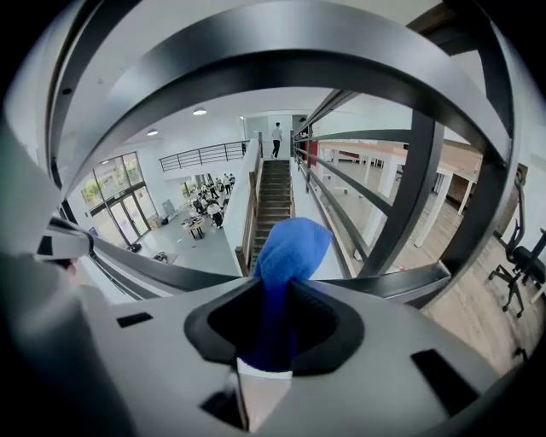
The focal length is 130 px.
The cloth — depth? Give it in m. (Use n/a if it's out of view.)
0.10 metres

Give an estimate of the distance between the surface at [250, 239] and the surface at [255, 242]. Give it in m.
0.21 metres

